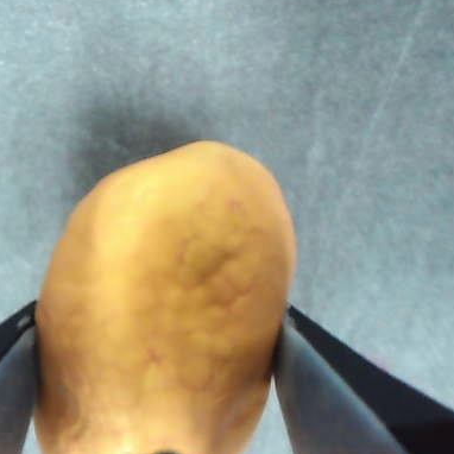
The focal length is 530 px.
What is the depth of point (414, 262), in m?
0.163
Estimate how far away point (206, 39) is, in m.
0.166
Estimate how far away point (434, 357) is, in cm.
16.3
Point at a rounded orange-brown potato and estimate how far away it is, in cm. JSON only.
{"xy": [163, 300], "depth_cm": 9.8}
